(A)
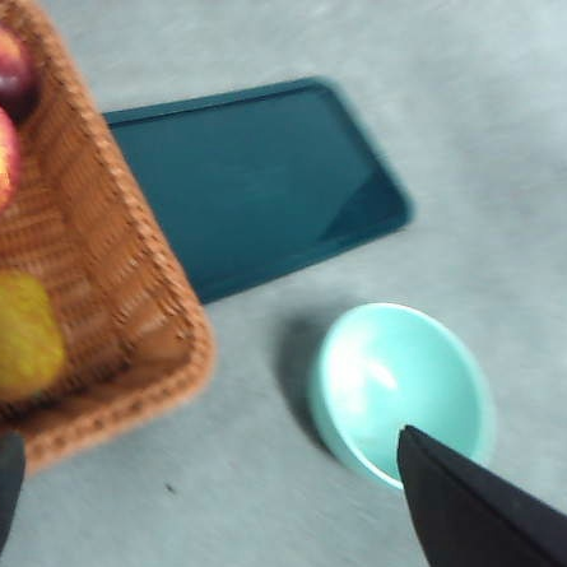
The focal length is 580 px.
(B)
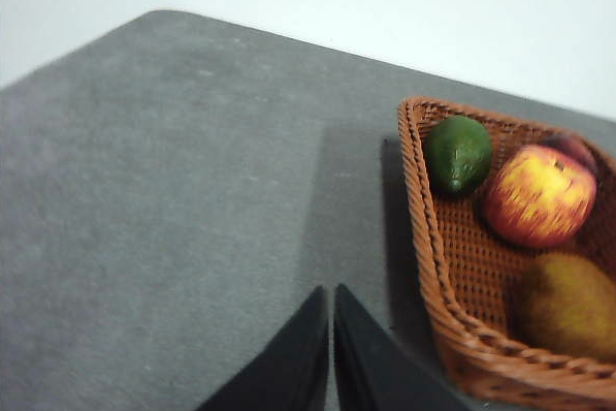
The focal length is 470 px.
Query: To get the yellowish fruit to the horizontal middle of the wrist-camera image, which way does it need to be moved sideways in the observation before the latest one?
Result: right
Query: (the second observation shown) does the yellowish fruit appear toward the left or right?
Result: right
